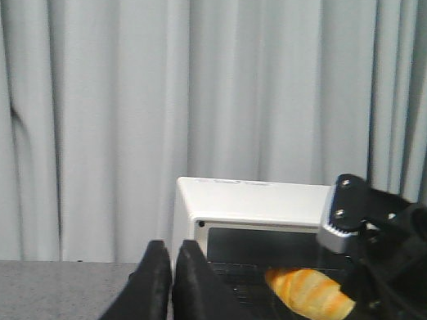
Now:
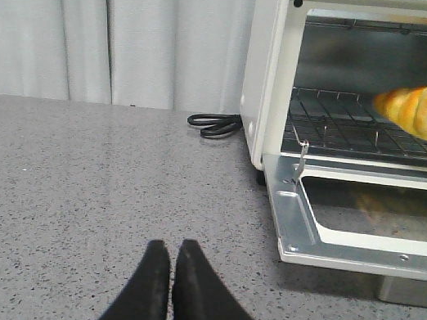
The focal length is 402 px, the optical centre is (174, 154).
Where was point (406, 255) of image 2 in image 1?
out of view
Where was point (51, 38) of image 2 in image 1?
[8, 209]
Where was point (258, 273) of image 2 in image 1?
out of view
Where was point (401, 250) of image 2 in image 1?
out of view
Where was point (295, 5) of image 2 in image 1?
[200, 225]
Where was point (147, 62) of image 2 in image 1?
[92, 225]
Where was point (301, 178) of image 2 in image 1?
out of view
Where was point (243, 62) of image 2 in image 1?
[171, 222]
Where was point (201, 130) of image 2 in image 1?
hidden
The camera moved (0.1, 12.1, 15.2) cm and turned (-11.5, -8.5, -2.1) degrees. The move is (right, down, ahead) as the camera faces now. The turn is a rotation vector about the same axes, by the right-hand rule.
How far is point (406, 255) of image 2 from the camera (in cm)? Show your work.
Match in image 1: out of view, so can't triangulate
Depth: about 26.9 cm
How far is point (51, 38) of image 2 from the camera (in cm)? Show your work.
Match in image 1: (8, 209)
Lens distortion: small
Corrected for the turn = (8, 209) rotated by (11.5, 8.5, 2.1) degrees = (75, 122)
Disparity in y = 122 - 38 = 84 px
Pixels from centre = 122 - 154 = -32 px
Depth = (focal length * move down - pixels from centre * move ahead) / disparity = (402 * 12.1 - (-32) * 15.2) / 84 = (4864.2 - (-486.4)) / 84 = 5350.6 / 84 = 63.7 cm
